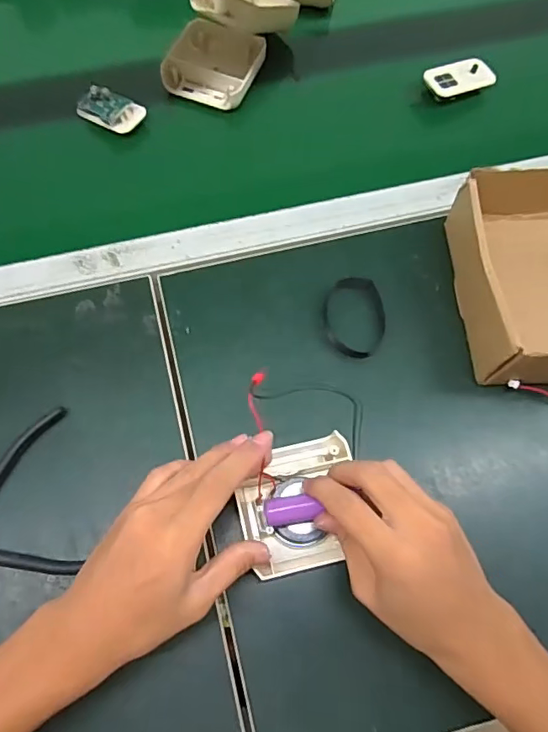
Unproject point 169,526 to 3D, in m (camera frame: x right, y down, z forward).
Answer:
(-0.060, 0.091, 0.288)

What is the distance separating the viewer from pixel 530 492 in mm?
417

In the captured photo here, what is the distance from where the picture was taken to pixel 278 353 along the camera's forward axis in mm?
446

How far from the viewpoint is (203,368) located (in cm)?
43.8

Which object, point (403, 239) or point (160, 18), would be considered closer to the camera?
point (403, 239)

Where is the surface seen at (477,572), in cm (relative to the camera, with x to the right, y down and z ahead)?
(12.5, 12.7, 32.2)

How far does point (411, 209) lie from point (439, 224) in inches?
1.21

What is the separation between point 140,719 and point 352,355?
0.313 m

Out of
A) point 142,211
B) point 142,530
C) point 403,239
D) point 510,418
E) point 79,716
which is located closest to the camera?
point 142,530

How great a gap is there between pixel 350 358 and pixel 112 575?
10.15 inches

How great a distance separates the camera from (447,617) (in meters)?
0.305

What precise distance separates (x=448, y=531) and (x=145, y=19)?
736 millimetres

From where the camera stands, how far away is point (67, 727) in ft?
1.077

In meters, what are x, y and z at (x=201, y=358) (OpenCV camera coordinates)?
(-0.064, -0.006, 0.441)

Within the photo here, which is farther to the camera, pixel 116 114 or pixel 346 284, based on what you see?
pixel 116 114

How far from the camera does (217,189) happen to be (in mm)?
634

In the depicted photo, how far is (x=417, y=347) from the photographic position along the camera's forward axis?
450mm

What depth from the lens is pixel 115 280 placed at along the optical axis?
46.5 cm

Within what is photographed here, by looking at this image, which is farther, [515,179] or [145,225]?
[145,225]

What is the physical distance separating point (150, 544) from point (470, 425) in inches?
10.78

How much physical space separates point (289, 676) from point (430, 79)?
0.569m

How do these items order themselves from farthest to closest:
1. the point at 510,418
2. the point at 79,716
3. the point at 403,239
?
the point at 403,239, the point at 510,418, the point at 79,716

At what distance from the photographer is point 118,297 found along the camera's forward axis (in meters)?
0.459
